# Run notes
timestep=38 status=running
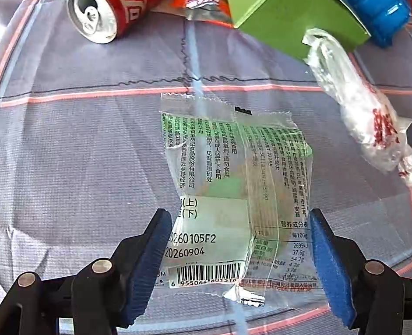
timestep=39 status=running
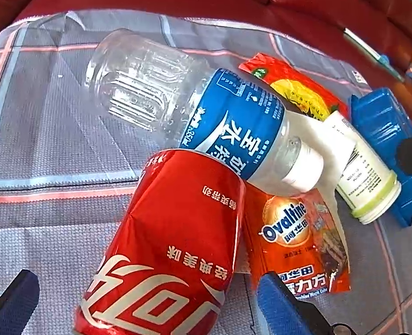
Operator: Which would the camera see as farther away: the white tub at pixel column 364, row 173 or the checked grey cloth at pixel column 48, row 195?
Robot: white tub
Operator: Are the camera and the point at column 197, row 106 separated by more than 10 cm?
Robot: Yes
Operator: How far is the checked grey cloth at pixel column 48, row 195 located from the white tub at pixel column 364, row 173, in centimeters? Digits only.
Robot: 22.8
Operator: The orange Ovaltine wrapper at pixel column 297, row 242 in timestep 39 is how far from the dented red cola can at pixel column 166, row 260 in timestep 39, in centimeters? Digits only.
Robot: 7.8
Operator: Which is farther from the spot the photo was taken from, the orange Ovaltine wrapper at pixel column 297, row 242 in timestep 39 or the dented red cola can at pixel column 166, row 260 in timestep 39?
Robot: orange Ovaltine wrapper
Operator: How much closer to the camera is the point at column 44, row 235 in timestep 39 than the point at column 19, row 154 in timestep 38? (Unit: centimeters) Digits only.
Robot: 2.5
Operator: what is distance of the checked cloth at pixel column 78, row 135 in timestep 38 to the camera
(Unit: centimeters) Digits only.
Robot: 16.1
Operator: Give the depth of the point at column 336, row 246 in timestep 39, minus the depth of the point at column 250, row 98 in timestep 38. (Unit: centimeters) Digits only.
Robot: -2.8
